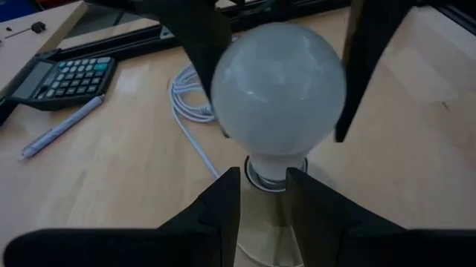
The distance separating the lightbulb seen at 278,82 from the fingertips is 4.5 cm.
